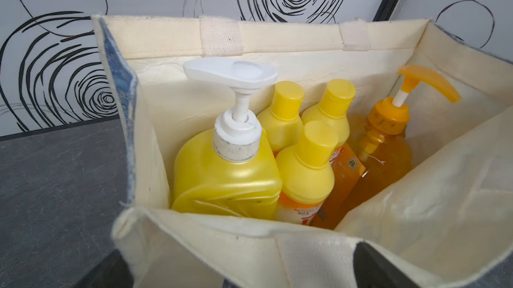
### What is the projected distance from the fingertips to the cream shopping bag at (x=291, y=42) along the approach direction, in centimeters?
The cream shopping bag at (x=291, y=42) is 18.8 centimeters ahead.

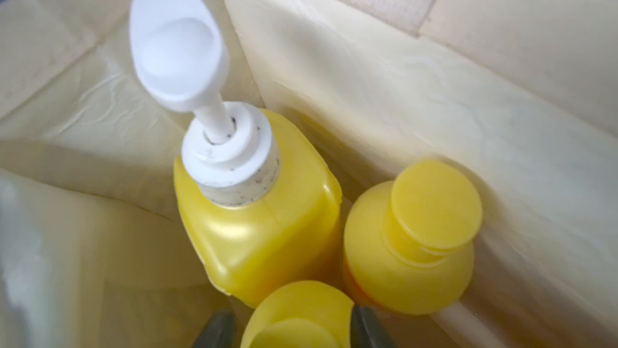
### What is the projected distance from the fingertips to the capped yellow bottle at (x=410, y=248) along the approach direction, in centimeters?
The capped yellow bottle at (x=410, y=248) is 1.6 centimeters ahead.

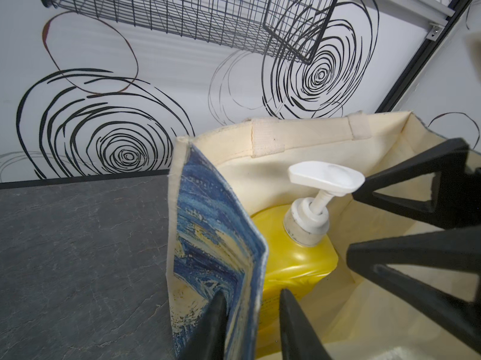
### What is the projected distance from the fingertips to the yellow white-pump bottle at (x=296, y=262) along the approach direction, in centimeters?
The yellow white-pump bottle at (x=296, y=262) is 5.9 centimeters ahead.

